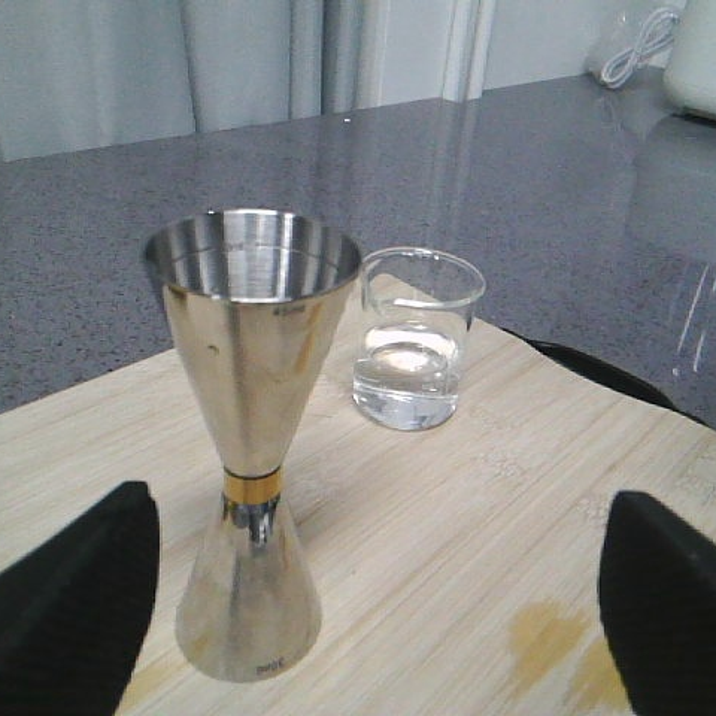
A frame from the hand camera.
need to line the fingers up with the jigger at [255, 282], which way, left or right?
left
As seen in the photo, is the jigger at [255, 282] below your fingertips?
no
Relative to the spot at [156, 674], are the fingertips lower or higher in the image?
higher
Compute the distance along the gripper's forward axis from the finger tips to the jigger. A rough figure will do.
roughly 7 cm
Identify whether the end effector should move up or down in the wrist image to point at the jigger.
up
